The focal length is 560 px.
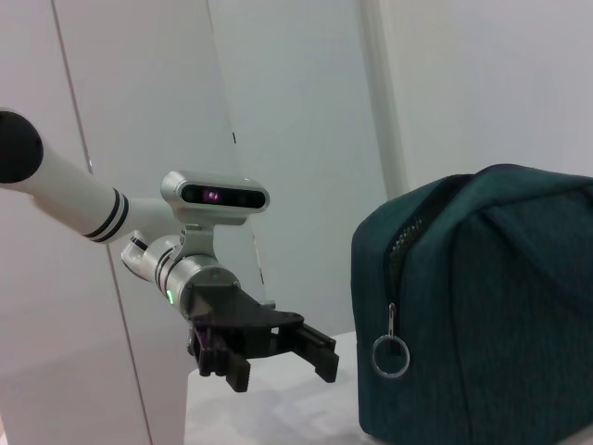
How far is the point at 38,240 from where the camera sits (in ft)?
4.53

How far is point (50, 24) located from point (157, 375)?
890 mm

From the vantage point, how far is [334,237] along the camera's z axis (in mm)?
1378

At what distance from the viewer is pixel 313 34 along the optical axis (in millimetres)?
1339

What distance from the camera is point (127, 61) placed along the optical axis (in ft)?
4.47

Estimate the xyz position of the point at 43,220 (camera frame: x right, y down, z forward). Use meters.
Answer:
(-0.633, -0.010, 1.380)

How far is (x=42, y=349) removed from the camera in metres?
1.40

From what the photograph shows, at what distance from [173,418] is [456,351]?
1171mm

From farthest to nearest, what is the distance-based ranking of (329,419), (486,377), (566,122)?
(566,122) → (329,419) → (486,377)

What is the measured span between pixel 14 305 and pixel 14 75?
555mm

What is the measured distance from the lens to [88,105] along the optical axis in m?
1.36

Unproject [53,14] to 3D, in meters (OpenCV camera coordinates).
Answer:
(-0.594, -0.500, 1.349)

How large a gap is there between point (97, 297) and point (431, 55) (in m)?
0.96

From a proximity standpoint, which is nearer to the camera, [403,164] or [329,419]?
[329,419]

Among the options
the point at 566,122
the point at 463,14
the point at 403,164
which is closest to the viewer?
the point at 566,122

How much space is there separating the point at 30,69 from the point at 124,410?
2.821 feet

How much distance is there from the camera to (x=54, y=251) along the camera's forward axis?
54.52 inches

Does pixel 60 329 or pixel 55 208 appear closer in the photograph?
pixel 55 208

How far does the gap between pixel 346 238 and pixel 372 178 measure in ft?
0.53

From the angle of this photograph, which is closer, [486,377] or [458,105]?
[486,377]

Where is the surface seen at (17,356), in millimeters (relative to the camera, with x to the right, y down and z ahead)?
(-704, 326, 1397)

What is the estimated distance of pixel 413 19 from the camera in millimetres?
1101

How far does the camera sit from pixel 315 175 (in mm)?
1363
